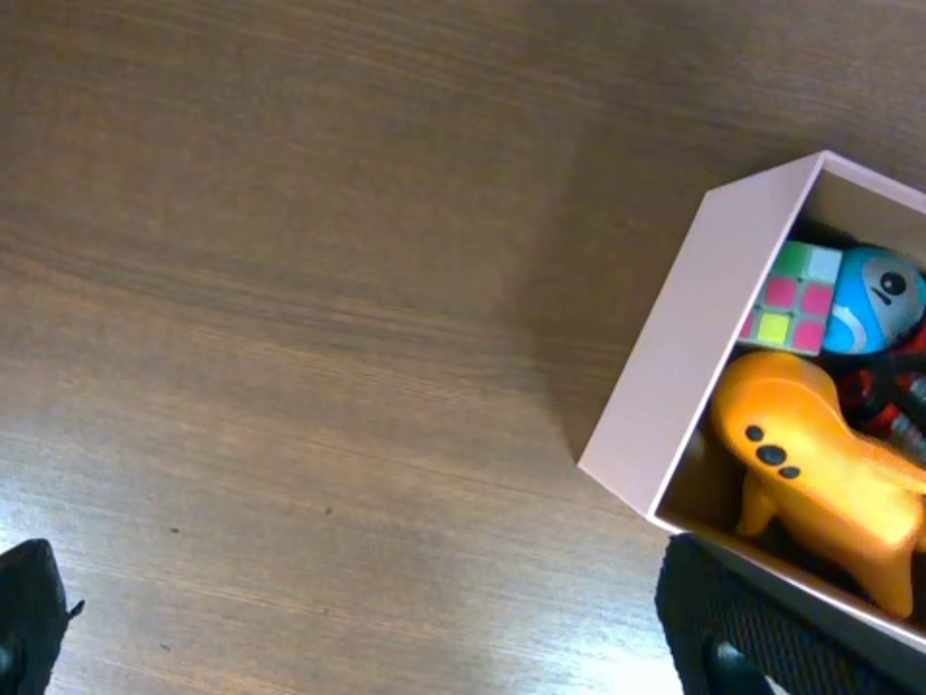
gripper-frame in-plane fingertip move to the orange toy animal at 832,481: Right 0.239m and down 0.131m.
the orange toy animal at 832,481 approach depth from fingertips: 0.189m.
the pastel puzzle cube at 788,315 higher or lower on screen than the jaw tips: Higher.
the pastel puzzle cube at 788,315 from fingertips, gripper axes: Right 0.220m, down 0.056m and forward 0.233m.
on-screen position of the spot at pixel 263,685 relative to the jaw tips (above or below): Below.
